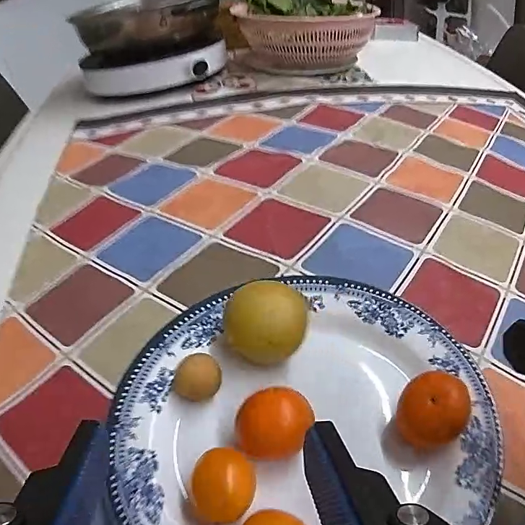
- check: width of the small tan round fruit @ (196, 376) < 6.1 cm? Reply YES or NO.
- YES.
- Now find how far the blue-and-white plate @ (369, 340) is from the small tan round fruit @ (196, 376). I need it in cm. A rough figure will do. Use a full sentence.
- Measured in 3D, the distance from the small tan round fruit @ (196, 376) to the blue-and-white plate @ (369, 340) is 11 cm.
